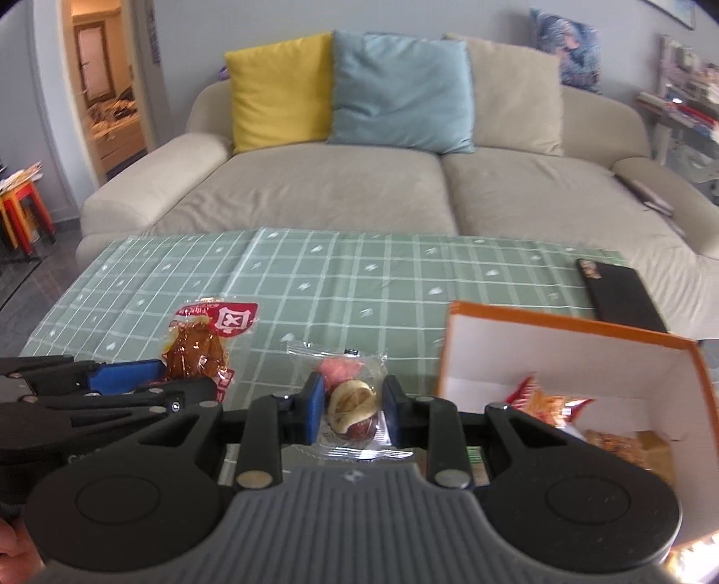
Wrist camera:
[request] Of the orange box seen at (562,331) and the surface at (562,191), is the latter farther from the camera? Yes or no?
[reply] yes
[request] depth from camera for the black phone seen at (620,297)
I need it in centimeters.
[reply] about 42.3 centimeters
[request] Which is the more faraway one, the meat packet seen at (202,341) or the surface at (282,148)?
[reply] the surface at (282,148)
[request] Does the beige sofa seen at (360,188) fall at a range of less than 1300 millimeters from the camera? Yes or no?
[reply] yes
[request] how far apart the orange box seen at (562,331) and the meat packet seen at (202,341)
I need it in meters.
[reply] about 0.299 meters
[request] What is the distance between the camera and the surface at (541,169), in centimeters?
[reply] about 79.6 centimeters
